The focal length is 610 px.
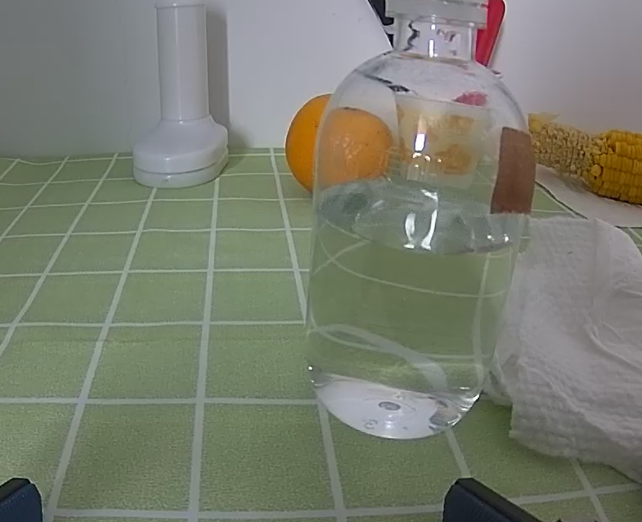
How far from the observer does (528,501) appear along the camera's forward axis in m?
0.151

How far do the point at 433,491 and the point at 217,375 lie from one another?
7.9 cm

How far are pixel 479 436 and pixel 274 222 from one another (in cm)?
17.3

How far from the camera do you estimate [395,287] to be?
0.469 feet

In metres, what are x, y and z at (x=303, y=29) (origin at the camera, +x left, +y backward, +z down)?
(0.010, -0.408, -0.162)

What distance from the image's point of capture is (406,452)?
6.59 inches

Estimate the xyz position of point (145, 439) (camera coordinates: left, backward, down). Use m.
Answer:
(0.049, -0.162, 0.050)

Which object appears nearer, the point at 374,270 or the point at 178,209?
the point at 374,270

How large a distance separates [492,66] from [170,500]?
398mm

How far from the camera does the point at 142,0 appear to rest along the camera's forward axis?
0.381 meters

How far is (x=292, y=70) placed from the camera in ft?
1.375

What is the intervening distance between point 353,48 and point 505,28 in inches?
4.65

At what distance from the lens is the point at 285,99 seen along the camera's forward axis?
16.88 inches

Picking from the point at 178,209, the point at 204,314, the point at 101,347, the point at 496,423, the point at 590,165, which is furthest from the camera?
the point at 590,165

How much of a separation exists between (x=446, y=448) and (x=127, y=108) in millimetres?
340

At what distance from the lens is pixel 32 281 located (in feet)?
0.789

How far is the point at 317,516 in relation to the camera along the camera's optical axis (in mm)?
143

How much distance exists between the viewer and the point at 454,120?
131 mm

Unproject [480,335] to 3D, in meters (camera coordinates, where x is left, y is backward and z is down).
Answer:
(-0.042, -0.156, 0.019)

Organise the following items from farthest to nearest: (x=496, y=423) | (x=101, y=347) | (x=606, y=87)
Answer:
1. (x=606, y=87)
2. (x=101, y=347)
3. (x=496, y=423)

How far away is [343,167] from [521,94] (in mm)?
359

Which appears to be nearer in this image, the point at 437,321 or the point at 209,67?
the point at 437,321
